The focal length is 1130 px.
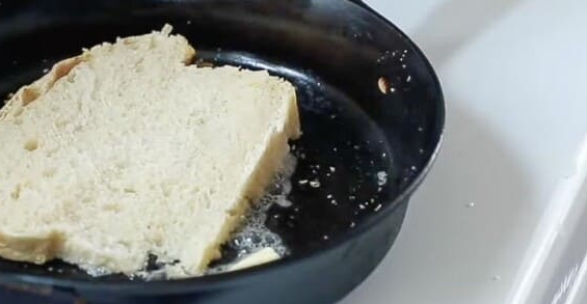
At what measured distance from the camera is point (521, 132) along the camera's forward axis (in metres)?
0.51

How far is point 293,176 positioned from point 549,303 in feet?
0.37

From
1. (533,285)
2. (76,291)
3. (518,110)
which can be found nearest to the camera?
(76,291)

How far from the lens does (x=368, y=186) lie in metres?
0.47

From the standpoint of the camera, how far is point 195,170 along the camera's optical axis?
458 millimetres

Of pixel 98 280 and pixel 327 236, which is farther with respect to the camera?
pixel 327 236

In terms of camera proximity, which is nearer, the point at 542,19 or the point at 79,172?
the point at 79,172

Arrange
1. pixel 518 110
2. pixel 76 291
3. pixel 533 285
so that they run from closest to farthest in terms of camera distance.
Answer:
pixel 76 291, pixel 533 285, pixel 518 110

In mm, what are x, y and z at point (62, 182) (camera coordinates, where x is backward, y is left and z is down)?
(-451, 92, 12)

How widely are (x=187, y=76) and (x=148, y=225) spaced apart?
107 mm

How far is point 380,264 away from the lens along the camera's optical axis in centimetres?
44

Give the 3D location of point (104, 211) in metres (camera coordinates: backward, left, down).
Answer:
(-0.43, 0.07, 0.02)

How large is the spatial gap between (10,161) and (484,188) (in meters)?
0.20

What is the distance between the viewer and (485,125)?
1.69 feet

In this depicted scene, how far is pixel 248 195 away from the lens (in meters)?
0.45

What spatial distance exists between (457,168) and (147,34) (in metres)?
0.16

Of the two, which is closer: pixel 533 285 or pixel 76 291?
pixel 76 291

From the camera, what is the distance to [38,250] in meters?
0.42

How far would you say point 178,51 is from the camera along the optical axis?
52 centimetres

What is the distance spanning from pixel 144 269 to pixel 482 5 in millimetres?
268

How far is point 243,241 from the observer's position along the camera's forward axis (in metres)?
0.43

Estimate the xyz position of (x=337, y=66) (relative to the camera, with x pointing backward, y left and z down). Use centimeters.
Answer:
(-54, -2, -4)

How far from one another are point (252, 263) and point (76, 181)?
10 cm
